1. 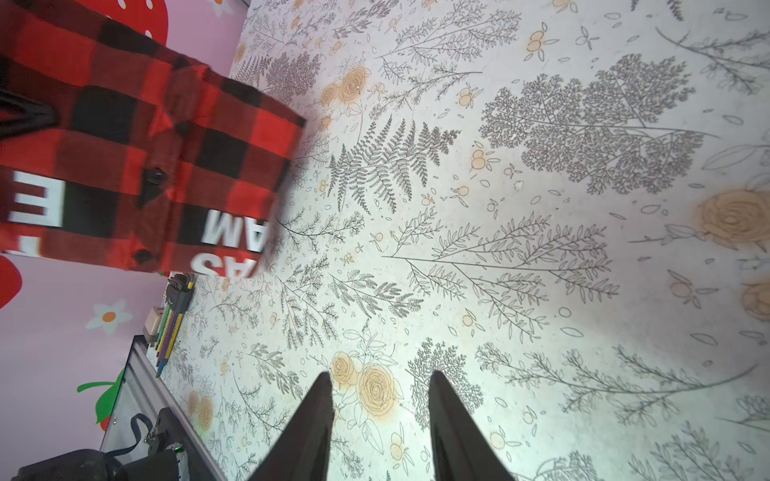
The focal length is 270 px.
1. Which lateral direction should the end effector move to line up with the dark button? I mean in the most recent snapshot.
left
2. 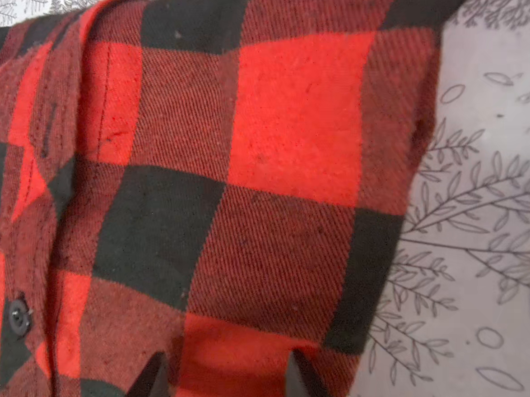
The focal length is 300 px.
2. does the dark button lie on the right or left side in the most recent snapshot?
left
